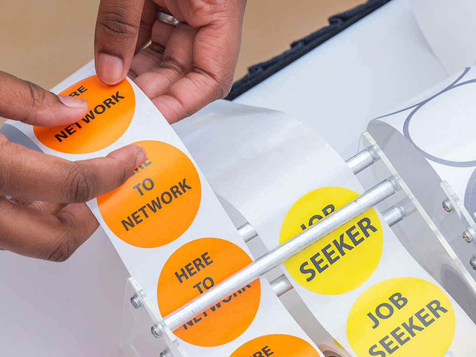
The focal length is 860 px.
To grasp the yellow circular sticker at (333, 248), the gripper must open about 50 mm.
The orange circular sticker at (154, 198) has a width of 51 mm.
In the real world, the longest dimension of the metal rod at (276, 257) is about 131 mm.
A string stretched from the metal rod at (276, 257) to the orange circular sticker at (154, 198) would measure 64 mm.
In this image, the depth of the orange circular sticker at (154, 198) is roughly 408 mm.
